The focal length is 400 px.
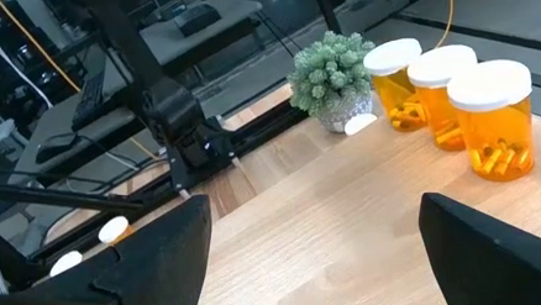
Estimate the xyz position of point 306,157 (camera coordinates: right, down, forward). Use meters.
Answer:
(0.059, 0.008, 0.639)

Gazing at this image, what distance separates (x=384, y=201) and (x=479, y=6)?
2.913 meters

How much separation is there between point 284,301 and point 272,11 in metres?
3.640

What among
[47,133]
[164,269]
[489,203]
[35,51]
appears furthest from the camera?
[35,51]

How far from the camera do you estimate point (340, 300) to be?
0.242 m

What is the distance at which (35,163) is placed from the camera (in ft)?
3.322

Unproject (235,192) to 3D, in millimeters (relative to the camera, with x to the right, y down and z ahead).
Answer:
(-56, 63, 652)

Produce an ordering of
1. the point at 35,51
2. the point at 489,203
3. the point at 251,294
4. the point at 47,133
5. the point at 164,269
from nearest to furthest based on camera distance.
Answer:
the point at 164,269 < the point at 489,203 < the point at 251,294 < the point at 47,133 < the point at 35,51

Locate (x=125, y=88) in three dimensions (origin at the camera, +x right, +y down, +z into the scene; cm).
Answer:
(-37.4, -16.6, 104.0)

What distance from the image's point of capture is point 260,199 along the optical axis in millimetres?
356

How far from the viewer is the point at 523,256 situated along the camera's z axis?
69 mm

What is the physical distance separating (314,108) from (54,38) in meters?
3.604

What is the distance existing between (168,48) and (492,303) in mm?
1070

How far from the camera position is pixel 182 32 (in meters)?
1.096

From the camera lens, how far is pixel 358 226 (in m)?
0.281

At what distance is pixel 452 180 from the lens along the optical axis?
27.5 cm

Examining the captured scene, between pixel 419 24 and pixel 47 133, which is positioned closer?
pixel 47 133

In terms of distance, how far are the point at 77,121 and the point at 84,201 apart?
513mm

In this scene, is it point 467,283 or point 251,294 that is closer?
point 467,283

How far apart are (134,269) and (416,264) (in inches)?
8.21

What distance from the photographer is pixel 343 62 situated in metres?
0.588

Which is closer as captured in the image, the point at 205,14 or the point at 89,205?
the point at 89,205

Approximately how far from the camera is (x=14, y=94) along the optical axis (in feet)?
11.352
